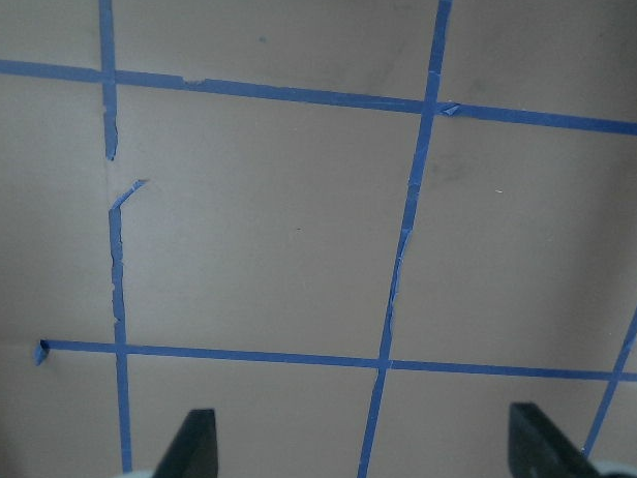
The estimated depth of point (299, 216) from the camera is 0.401 metres.
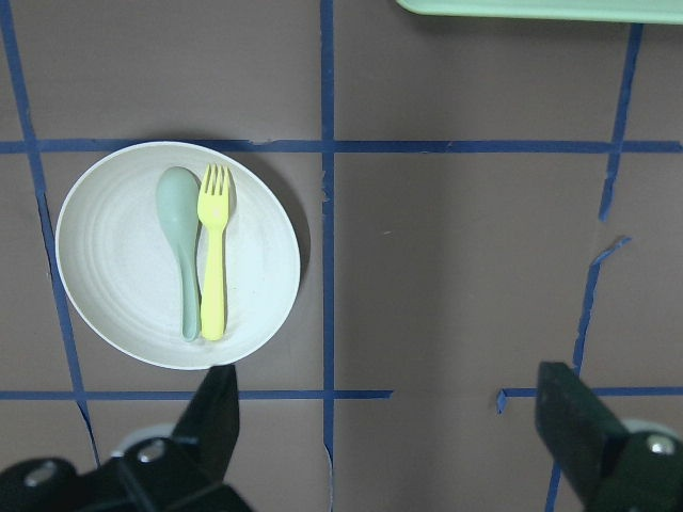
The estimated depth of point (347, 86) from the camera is 0.397 metres.
